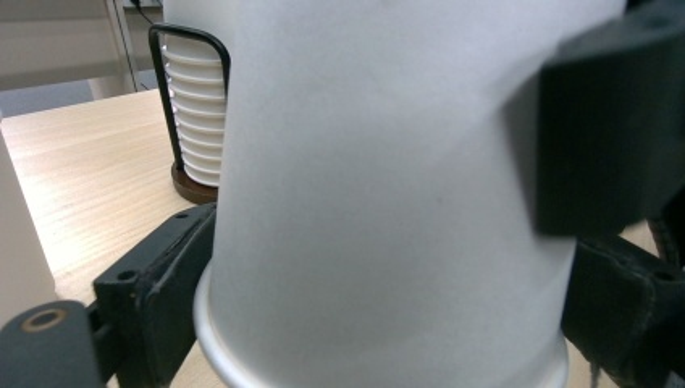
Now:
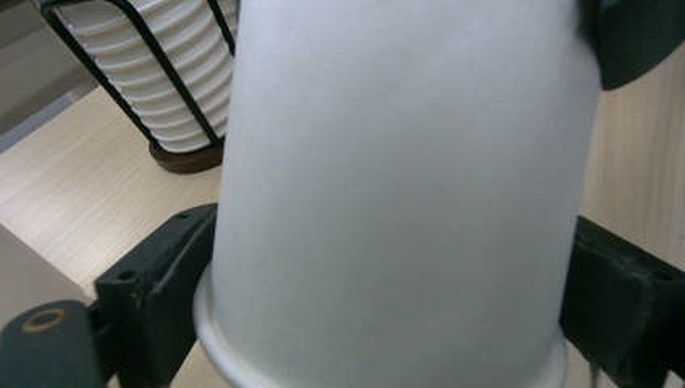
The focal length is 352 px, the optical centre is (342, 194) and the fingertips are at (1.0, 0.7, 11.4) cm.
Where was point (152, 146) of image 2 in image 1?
[176, 166]
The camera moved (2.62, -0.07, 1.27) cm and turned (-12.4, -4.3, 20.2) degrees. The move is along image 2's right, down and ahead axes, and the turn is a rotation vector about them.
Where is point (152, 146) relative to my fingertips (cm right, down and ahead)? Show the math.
Same point in image 1: (176, 166)
Lens distortion: small
With the camera's turn undone = (176, 166) rotated by (12.4, 4.3, -20.2) degrees = (191, 146)
Disparity in x = 191 - 152 = 39 px
Pixels from centre = 191 - 342 = -151 px
Depth = (focal length × move right - pixels from centre × move ahead) / disparity = (352 × 2.62 - (-151) × 1.27) / 39 = (922.24 - (-191.77)) / 39 = 1114.01 / 39 = 28.6 cm
Right of the camera = (x - centre x) × depth / focal length = (152 - 342) × 28.6 / 352 = -15.4 cm
Down from the camera = (y - centre y) × depth / focal length = (146 - 194) × 28.6 / 352 = -3.9 cm
From the fingertips = (right, down, depth) - fingertips = (-15.4, -3.9, 28.6) - (1.0, 0.7, 11.4) = (-16.4, -4.6, 17.2) cm
Between the fingers? no
